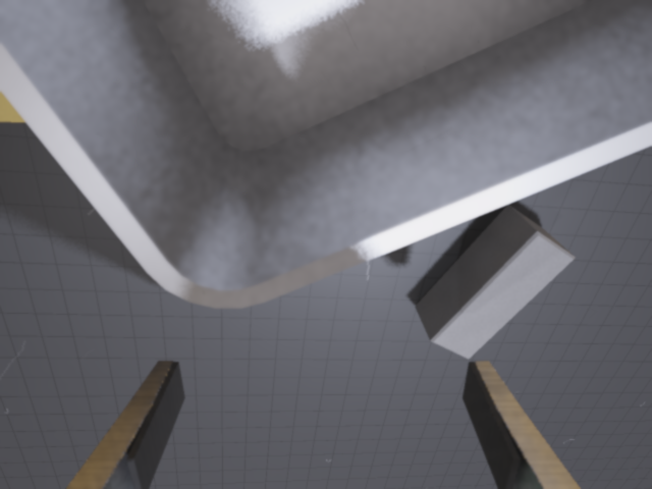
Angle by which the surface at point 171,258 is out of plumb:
1°
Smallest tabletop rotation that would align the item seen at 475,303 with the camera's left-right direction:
56°
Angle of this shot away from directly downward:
31°
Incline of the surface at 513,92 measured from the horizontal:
90°
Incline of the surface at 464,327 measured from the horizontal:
0°
